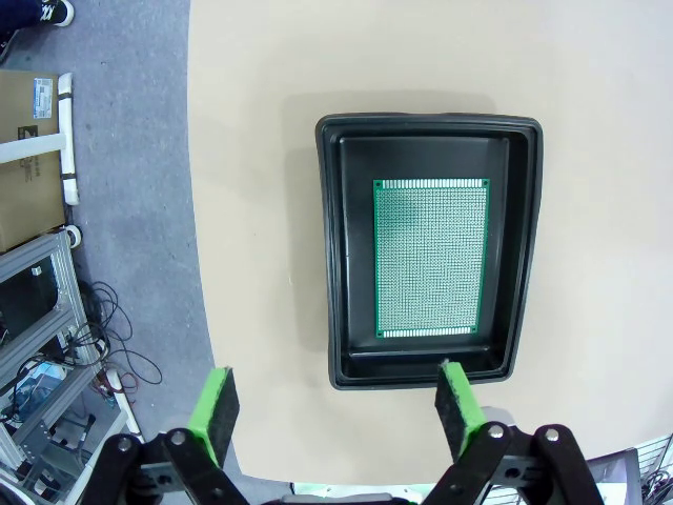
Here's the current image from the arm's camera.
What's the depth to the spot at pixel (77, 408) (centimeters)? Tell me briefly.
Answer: About 156.5 cm.
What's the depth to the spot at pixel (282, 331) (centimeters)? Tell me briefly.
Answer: About 28.8 cm.
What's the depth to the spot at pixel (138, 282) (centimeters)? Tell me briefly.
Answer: About 125.6 cm.
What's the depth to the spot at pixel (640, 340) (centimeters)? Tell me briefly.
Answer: About 28.0 cm.
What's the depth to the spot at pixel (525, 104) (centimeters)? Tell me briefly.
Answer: About 21.9 cm.
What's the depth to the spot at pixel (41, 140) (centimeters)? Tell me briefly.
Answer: About 90.8 cm.
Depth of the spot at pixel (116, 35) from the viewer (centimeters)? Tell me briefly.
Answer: Depth: 92.7 cm.
